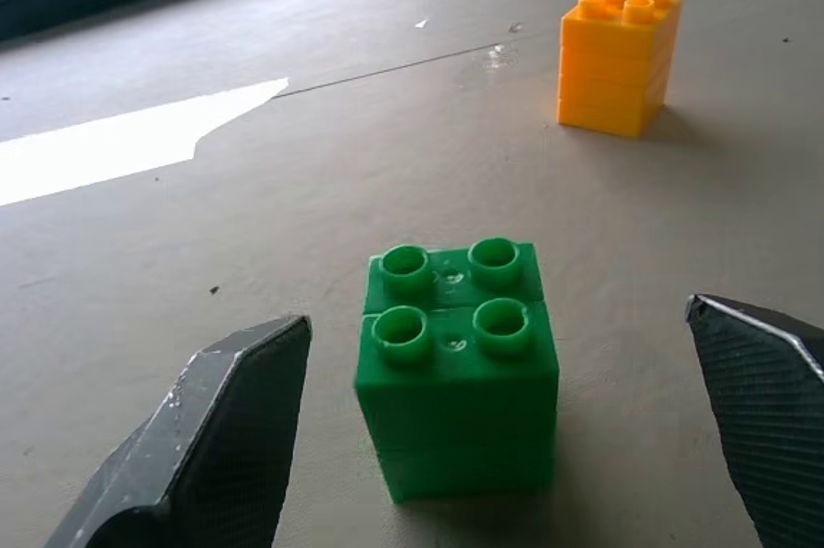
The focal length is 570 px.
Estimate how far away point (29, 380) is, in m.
0.143
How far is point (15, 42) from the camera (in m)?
0.314
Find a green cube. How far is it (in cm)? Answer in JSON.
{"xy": [457, 369], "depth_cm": 9.0}
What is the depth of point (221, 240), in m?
0.177
